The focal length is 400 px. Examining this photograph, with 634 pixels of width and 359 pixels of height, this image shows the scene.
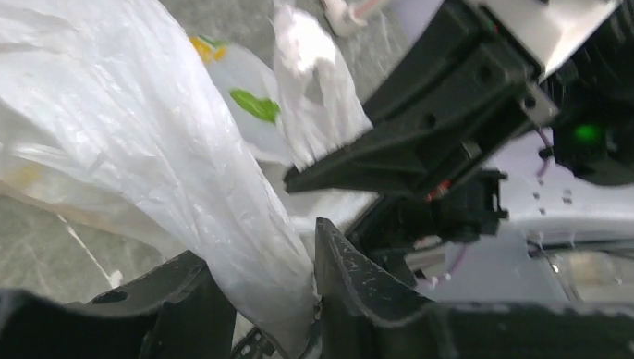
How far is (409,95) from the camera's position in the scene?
206mm

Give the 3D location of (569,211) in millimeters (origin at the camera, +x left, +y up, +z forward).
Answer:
(-269, -34, 437)

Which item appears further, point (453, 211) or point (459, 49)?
point (453, 211)

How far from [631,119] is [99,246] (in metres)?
0.41

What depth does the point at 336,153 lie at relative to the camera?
0.21m

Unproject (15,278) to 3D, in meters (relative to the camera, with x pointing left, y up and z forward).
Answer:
(0.243, -0.080, 0.306)

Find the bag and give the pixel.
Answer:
(90, 92)

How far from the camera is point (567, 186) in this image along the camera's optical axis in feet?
1.47

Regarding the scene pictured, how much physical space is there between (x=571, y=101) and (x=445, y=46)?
11.1 centimetres

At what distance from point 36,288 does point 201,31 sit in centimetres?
31.3

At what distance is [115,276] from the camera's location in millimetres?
351

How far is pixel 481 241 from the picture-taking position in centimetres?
69.9

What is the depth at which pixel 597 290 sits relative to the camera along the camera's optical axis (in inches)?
28.50

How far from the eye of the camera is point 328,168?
0.21 meters

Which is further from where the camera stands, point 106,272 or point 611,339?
point 106,272

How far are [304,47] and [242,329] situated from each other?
0.35m

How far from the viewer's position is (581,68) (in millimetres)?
229

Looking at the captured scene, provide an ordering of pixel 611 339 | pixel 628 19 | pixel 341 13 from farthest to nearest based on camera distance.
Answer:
pixel 341 13 → pixel 628 19 → pixel 611 339
